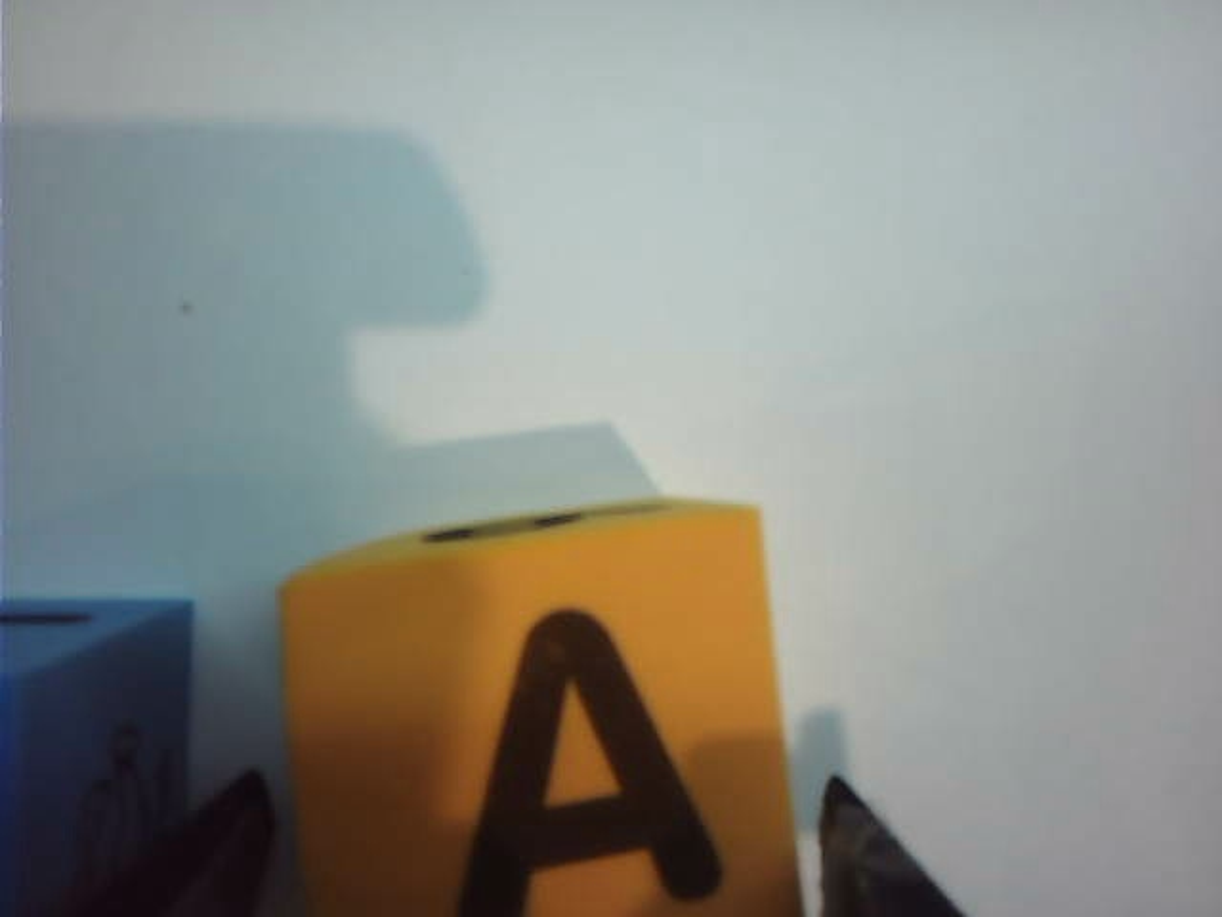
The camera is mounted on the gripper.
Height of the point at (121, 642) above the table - 2.5 cm
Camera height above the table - 13.7 cm
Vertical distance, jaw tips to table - 4.1 cm
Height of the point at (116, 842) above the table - 2.5 cm
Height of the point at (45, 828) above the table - 4.3 cm
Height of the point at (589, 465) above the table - 0.0 cm
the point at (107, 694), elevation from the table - 2.9 cm
